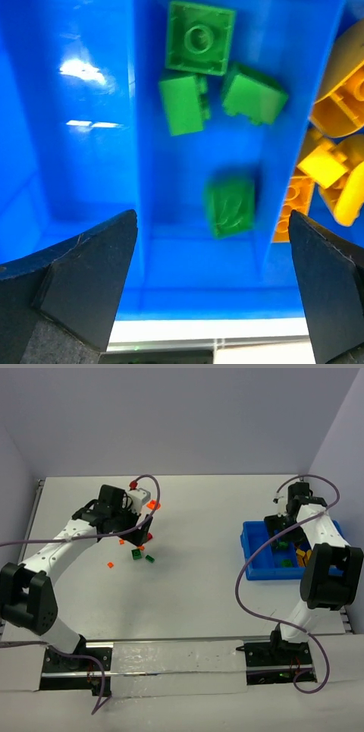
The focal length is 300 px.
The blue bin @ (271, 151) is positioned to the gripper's right.
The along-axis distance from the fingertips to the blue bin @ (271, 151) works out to 5.9 cm.
